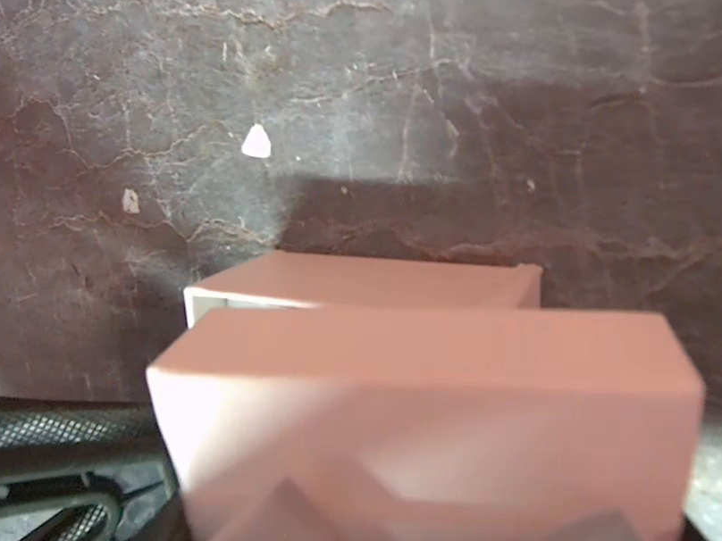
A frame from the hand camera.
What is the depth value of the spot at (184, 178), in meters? Estimated at 0.174 m.
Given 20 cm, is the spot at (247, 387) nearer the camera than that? yes
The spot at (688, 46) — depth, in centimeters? Looks like 11.1 cm.
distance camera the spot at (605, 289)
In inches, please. Depth: 5.1 in.
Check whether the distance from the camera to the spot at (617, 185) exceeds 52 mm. yes
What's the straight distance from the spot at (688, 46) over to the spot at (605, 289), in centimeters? They're about 5.0 cm apart.
